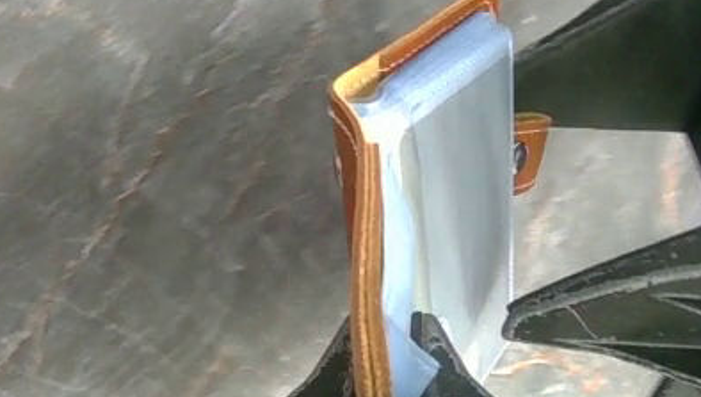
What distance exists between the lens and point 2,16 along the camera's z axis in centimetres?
17.8

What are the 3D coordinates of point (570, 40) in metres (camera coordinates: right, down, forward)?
(0.064, -0.046, 0.220)

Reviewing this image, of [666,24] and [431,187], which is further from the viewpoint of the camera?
[666,24]

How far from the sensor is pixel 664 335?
18.6cm

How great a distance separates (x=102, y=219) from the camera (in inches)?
7.57

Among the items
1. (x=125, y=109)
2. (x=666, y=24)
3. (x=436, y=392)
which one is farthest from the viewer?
(x=666, y=24)

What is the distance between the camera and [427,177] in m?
0.162

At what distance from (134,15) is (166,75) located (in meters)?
0.016

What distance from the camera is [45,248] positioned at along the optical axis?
183mm

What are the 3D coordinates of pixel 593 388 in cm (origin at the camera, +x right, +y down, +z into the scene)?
(10.7, 8.4, 32.9)

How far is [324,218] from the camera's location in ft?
0.772

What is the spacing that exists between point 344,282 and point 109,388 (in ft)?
0.257

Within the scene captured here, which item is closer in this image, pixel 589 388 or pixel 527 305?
pixel 527 305

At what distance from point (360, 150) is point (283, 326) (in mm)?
98

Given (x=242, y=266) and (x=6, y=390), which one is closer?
(x=6, y=390)

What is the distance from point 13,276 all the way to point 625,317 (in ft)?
0.470

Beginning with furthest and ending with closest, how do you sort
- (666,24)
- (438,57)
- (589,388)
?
(589,388) → (666,24) → (438,57)

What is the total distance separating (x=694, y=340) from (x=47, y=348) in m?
0.158

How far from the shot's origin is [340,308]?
0.239 meters

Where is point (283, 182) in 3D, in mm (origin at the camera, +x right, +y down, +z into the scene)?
(-19, -4, 226)

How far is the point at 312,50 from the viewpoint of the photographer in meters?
0.233

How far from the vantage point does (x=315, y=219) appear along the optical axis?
23.3 centimetres
